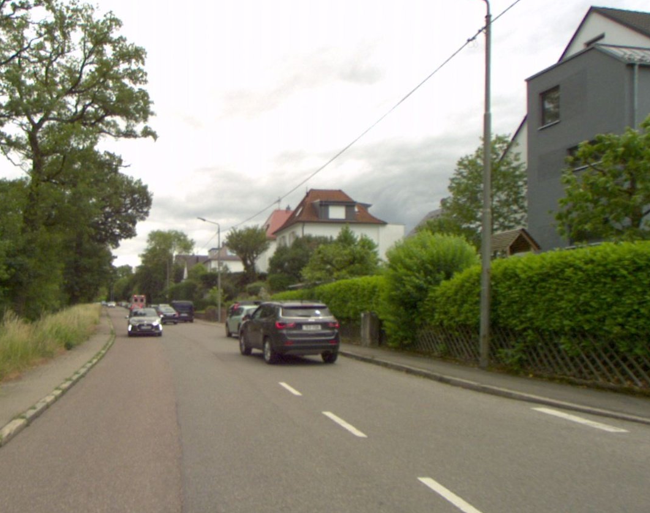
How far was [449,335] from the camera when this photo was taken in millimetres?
14792

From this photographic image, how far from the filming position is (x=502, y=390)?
35.0 feet

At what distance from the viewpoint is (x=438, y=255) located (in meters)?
15.7

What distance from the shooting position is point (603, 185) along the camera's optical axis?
533 inches

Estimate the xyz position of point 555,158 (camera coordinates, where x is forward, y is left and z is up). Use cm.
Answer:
(2523, -833, 365)

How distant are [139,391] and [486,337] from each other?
7172 mm

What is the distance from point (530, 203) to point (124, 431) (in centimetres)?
2673

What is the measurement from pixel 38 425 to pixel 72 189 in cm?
2353

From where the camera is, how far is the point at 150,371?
1308 cm

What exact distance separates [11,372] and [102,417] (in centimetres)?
393

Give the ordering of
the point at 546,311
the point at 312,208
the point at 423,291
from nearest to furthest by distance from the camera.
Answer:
the point at 546,311 < the point at 423,291 < the point at 312,208

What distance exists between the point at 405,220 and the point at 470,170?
32603 mm

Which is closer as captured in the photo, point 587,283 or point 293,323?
point 587,283

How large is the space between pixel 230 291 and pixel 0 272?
40.5m

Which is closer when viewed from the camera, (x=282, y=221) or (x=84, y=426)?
(x=84, y=426)

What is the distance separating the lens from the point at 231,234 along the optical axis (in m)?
62.6

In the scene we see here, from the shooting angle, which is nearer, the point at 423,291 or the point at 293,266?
the point at 423,291

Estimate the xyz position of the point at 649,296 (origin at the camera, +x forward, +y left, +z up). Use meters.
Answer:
(9.94, -4.62, -0.68)

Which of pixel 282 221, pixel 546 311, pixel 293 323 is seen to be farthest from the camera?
pixel 282 221

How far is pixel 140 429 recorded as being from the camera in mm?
7019

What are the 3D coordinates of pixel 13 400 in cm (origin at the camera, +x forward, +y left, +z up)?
(831, 524, -240)

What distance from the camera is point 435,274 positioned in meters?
15.7

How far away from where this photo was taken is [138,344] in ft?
71.6
